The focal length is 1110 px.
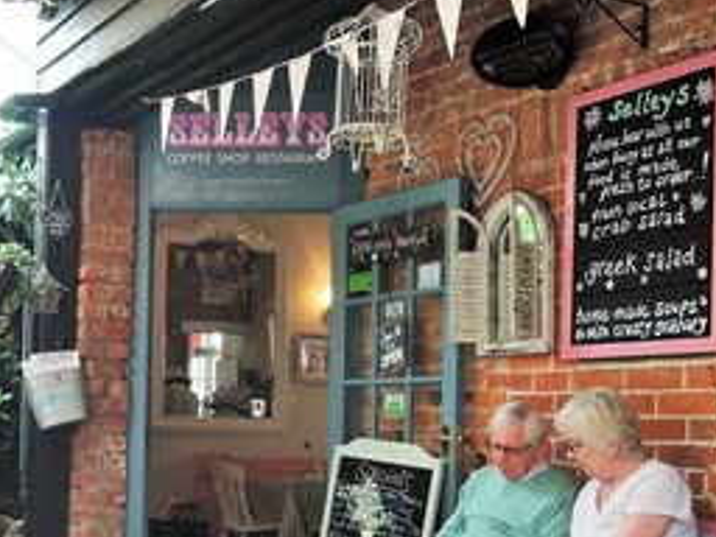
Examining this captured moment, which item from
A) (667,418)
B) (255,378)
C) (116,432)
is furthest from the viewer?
(255,378)

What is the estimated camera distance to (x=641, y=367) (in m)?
3.83

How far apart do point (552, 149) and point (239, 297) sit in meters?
4.11

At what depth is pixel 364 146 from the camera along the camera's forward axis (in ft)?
16.5

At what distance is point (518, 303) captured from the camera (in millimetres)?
4230

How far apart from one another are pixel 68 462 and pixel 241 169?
1.69m

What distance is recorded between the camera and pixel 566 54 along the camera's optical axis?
4095 mm

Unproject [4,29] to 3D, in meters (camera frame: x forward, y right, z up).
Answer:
(10.17, -3.26, 2.21)

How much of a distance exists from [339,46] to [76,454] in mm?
2551

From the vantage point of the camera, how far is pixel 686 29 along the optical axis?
3.84m

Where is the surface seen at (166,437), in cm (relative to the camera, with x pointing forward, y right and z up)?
(749, -132, -116)

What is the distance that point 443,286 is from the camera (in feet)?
15.0

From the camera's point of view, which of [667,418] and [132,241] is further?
[132,241]

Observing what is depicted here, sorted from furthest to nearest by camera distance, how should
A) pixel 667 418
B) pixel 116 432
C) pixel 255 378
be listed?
pixel 255 378 > pixel 116 432 > pixel 667 418

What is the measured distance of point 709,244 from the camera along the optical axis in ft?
12.0

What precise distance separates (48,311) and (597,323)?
2.75 m

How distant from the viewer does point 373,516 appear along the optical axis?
3.72 meters

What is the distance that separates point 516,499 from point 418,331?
1.10 m

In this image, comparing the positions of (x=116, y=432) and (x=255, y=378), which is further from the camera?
(x=255, y=378)

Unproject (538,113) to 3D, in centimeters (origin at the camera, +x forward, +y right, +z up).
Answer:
(433, 64, 55)

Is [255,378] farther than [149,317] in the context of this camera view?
Yes

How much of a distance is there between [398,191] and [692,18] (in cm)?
148

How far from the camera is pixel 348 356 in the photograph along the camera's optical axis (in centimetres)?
506
